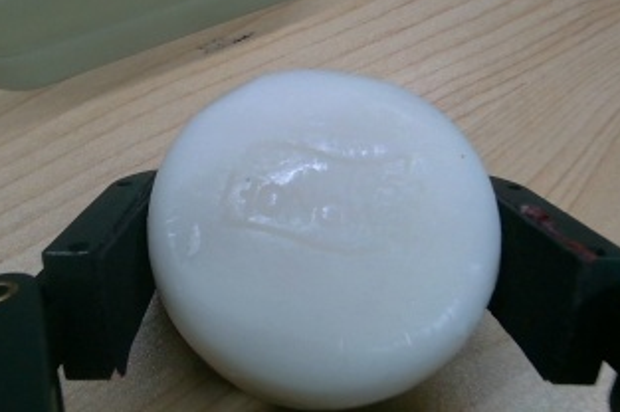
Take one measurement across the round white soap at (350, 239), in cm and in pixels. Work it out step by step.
Actual size ≈ 6.0 cm
Endpoints: (149, 239), (498, 239)
Size in the image = 498 − 149 = 349 px
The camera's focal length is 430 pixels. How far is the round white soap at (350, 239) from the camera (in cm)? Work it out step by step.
Depth = focal length × actual size / size in the image = 430 × 6.0 / 349 = 7.4 cm
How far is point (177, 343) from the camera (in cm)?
9.9
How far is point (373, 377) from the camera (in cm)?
6.3
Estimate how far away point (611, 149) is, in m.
0.124
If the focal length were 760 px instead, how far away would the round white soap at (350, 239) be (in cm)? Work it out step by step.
Depth = focal length × actual size / size in the image = 760 × 6.0 / 349 = 13.1 cm
